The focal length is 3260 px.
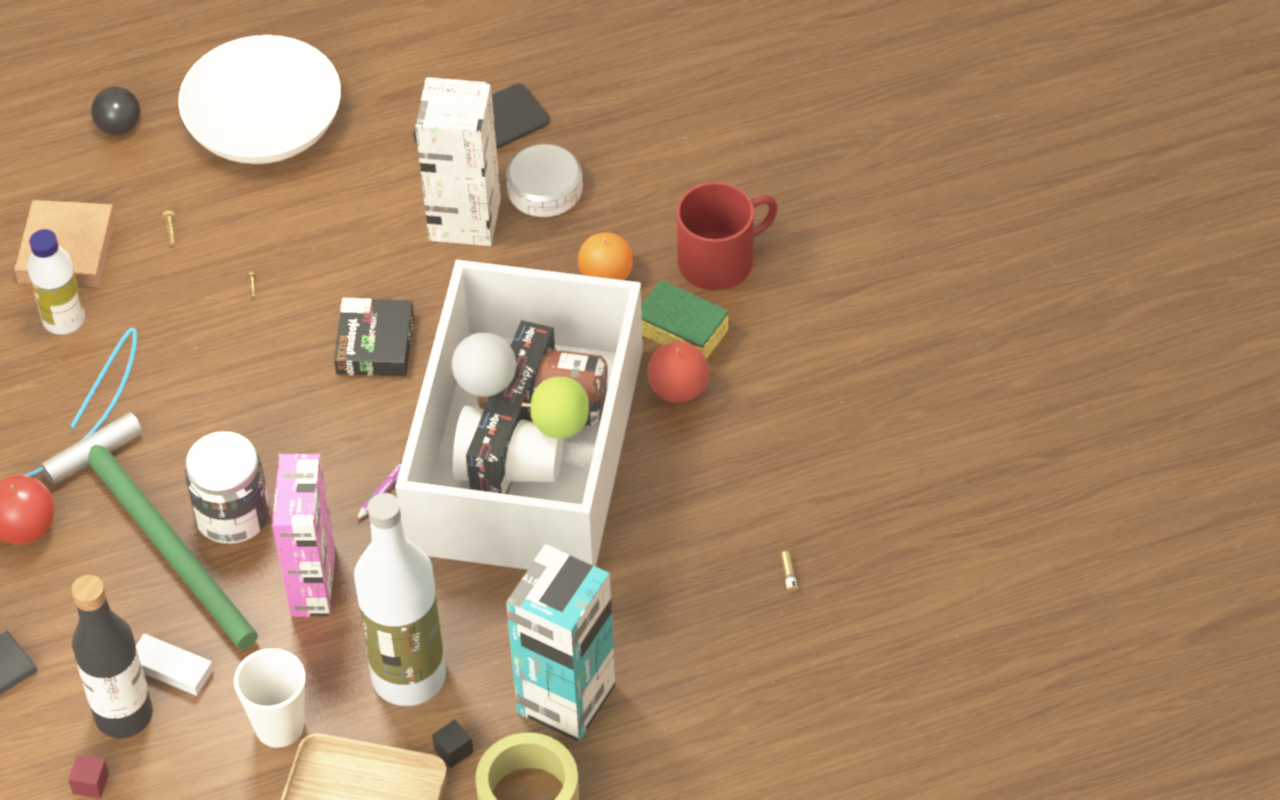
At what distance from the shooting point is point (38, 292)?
354.2 centimetres

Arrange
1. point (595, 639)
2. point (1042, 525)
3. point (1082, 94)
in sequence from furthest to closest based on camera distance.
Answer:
1. point (1082, 94)
2. point (1042, 525)
3. point (595, 639)

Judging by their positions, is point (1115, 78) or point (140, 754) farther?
point (1115, 78)

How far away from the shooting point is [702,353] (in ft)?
11.498

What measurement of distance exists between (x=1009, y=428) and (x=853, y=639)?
318mm

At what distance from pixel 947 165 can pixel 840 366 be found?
0.314 metres

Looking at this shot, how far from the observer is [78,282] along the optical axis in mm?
3627

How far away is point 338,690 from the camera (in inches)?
130.49

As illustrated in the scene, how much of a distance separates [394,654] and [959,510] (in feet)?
2.064

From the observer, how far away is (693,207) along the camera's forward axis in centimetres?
361.0

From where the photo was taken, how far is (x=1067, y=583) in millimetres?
3373

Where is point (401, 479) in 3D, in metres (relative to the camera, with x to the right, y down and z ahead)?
(-0.243, 0.081, 3.322)

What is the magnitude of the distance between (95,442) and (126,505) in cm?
8.7

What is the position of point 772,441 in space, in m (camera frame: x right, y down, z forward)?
(0.142, 0.044, 3.488)

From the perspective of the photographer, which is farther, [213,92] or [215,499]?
[213,92]

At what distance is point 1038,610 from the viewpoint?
335.4 cm

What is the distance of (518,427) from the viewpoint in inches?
134.40

